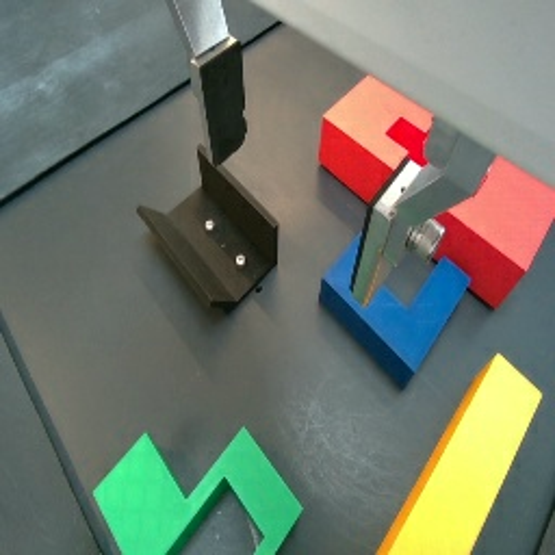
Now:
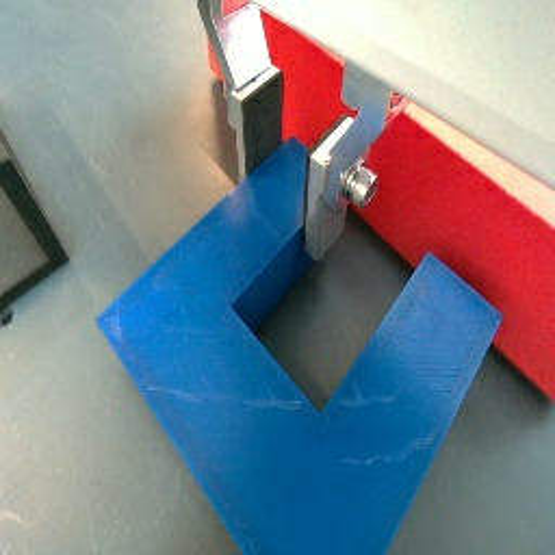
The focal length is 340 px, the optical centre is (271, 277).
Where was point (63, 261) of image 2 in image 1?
[275, 264]
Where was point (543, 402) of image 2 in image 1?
[489, 309]
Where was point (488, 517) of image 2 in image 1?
[468, 349]
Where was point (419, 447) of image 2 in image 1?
[442, 315]
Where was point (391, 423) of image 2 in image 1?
[431, 309]
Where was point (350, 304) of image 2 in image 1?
[406, 275]
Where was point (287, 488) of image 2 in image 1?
[400, 329]
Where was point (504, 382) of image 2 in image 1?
[473, 302]
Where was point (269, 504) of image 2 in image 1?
[395, 333]
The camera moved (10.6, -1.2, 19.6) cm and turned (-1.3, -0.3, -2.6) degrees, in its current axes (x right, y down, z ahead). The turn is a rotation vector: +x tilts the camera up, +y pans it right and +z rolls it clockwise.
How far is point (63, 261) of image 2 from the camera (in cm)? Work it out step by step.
Same point in image 1: (275, 264)
Lens distortion: small
Without the rotation = (275, 264) rotated by (1.3, 0.3, 2.6) degrees = (278, 257)
Parallax in x = 278 - 63 = 215 px
Pixels from centre = 278 - 271 = 7 px
Depth = (focal length * move right - pixels from centre * move ahead) / parallax = (340 * 10.6 - 7 * 19.6) / 215 = (3604 - 137.2) / 215 = 3466.8 / 215 = 16.1 cm
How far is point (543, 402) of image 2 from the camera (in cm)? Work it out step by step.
Same point in image 1: (489, 309)
Lens distortion: small, but non-square pixels can throw off triangulation
Depth by eye ~ 13.9 cm
